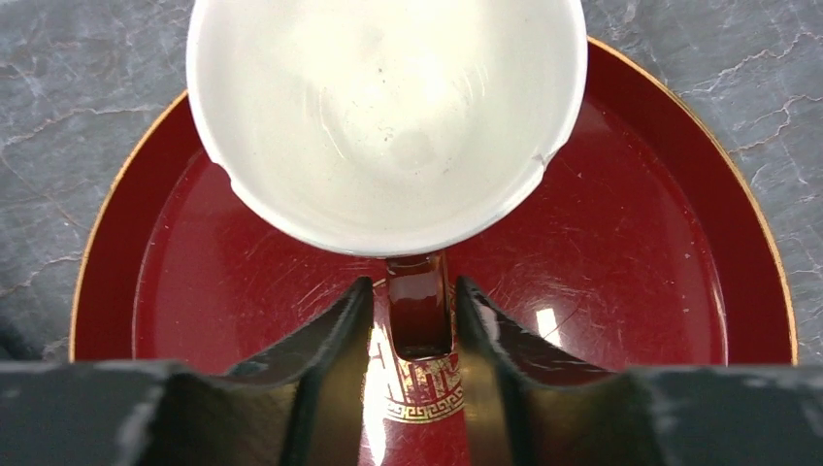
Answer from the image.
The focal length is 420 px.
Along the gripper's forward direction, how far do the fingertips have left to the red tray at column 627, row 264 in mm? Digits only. 27
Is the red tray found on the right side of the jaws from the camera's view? Yes
